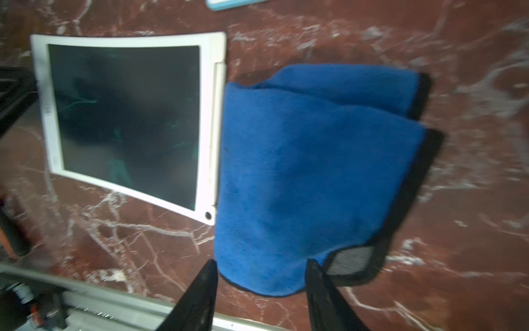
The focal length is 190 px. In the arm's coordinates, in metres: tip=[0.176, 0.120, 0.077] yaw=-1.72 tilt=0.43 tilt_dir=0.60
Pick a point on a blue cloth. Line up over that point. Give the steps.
Blue cloth: pixel (322, 139)
Where the gripper would land: (277, 233)
Error right in the picture ≈ 0.027 m
Error up in the picture ≈ 0.060 m
Picture right, in the arm's axes = (cos(yaw), sin(yaw)) = (cos(-1.72), sin(-1.72)) = (-0.149, -0.989)
Picture up, in the arm's axes = (-sin(yaw), cos(yaw)) = (0.989, -0.149)
Move = error right × picture right + error up × picture up = 0.027 × (-0.149, -0.989) + 0.060 × (0.989, -0.149) = (0.055, -0.036) m
New position = tip + move = (0.176, 0.120) + (0.055, -0.036) = (0.231, 0.084) m
Length of the move = √(0.055² + (-0.036)²) = 0.066 m
Lined up already (within 0.02 m)? 0.066 ≥ 0.02, so no
